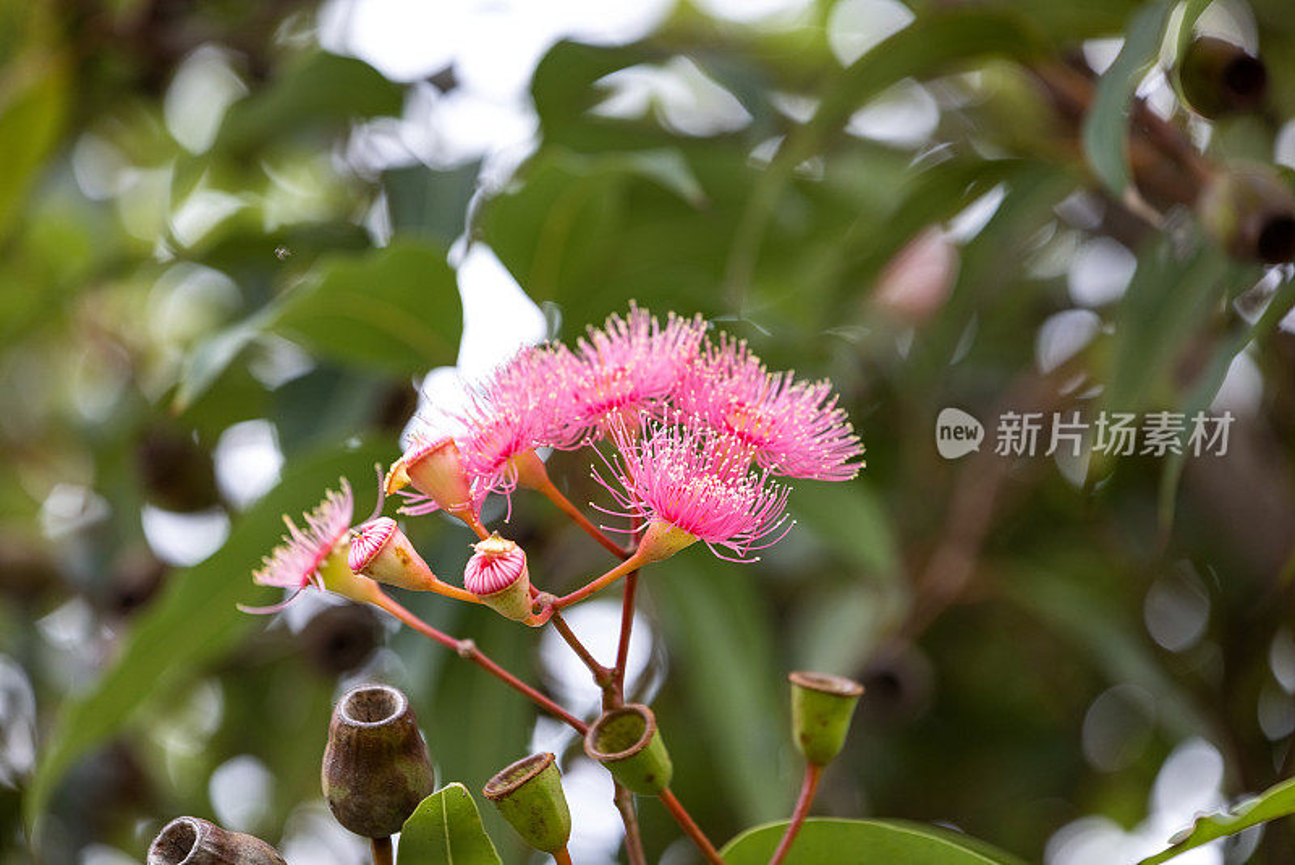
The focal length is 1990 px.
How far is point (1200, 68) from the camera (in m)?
0.462
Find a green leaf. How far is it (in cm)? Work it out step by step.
Pixel: (188, 621)
Opposite edges: (23, 812), (382, 443)
Span in the image = √((382 − 23)² + (812 − 443)²) = 515 px
True span ≈ 12.7 cm
Depth = focal length × true span / span in the image = 1990 × 12.7 / 515 = 49.1 cm
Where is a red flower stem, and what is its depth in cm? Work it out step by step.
Pixel: (479, 661)
Opposite edges: (377, 598), (588, 729)
Span in the image = √((588 − 377)² + (729 − 598)²) = 248 px
True span ≈ 4.3 cm
Depth = focal length × true span / span in the image = 1990 × 4.3 / 248 = 34.5 cm
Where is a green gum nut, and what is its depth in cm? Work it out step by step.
Pixel: (374, 762)
Opposite edges: (374, 686), (376, 836)
Span in the image = √((376 − 374)² + (836 − 686)²) = 150 px
True span ≈ 2.6 cm
Depth = focal length × true span / span in the image = 1990 × 2.6 / 150 = 34.5 cm
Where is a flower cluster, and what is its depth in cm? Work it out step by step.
Pixel: (649, 470)
Opposite edges: (256, 577), (834, 402)
Span in the image = √((834 − 256)² + (577 − 402)²) = 604 px
True span ≈ 11.1 cm
Depth = focal length × true span / span in the image = 1990 × 11.1 / 604 = 36.6 cm
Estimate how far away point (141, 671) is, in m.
0.493
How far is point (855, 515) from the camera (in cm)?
56.0
